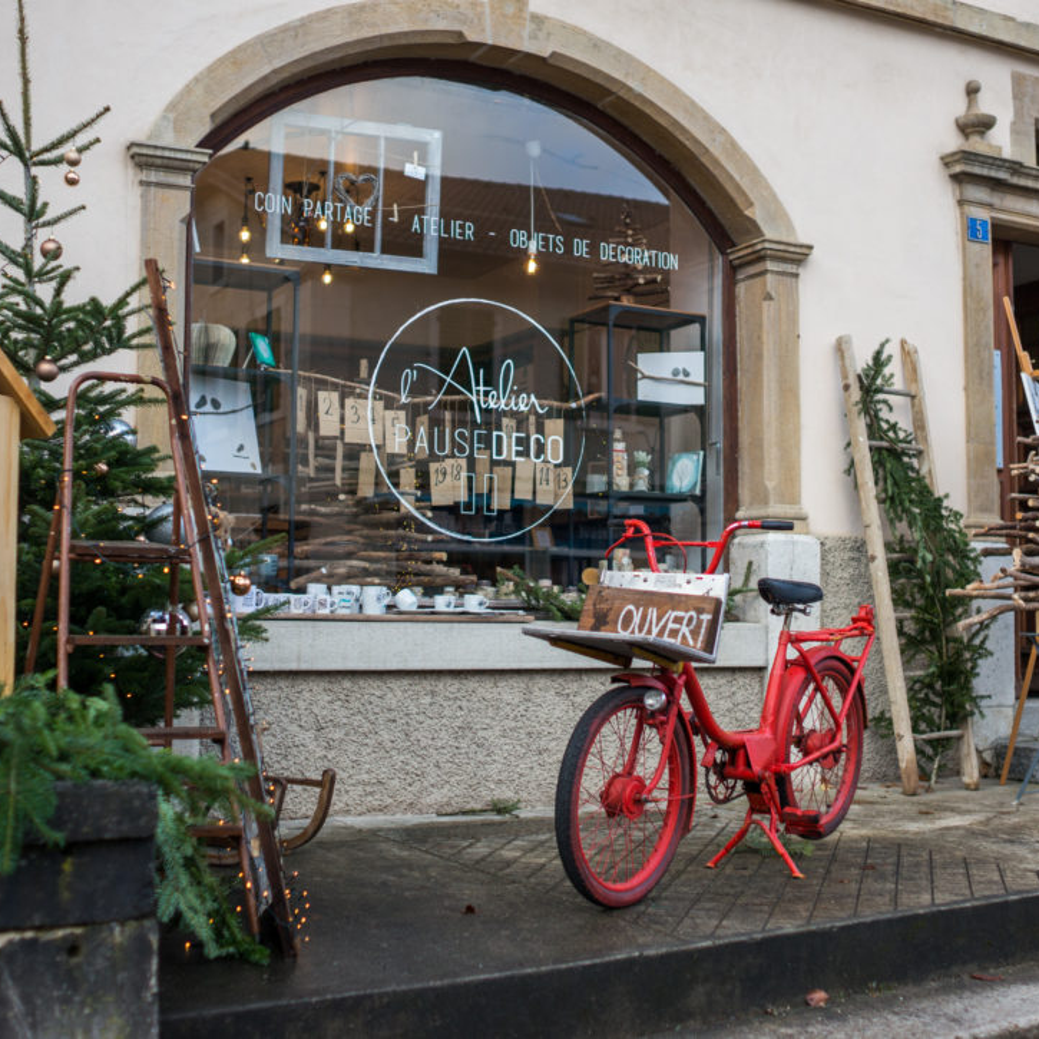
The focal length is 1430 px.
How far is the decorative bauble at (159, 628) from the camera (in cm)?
413.5
